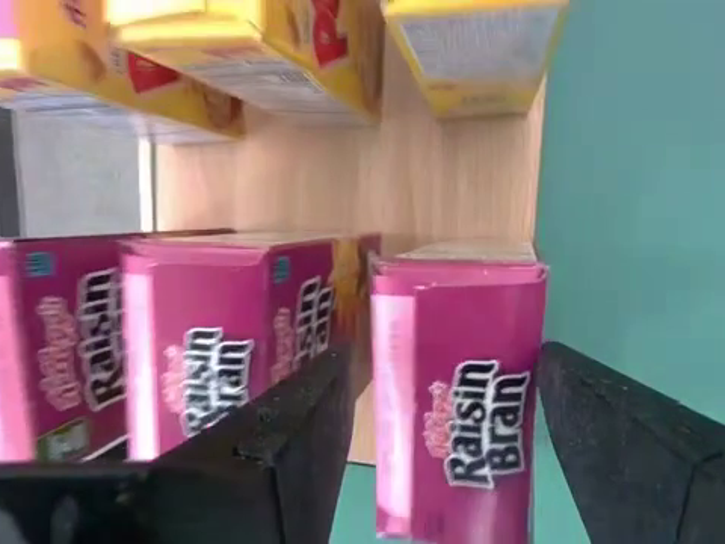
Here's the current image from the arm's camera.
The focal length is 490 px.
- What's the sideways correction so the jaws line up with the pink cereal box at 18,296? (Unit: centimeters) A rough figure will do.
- Centering the tool tip on the pink cereal box at 18,296 calls for a sideways translation of 12 cm left.
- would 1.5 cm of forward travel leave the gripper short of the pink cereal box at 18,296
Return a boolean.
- true
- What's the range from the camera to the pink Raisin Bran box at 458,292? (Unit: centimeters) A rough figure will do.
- The distance between the lens and the pink Raisin Bran box at 458,292 is 11 cm.
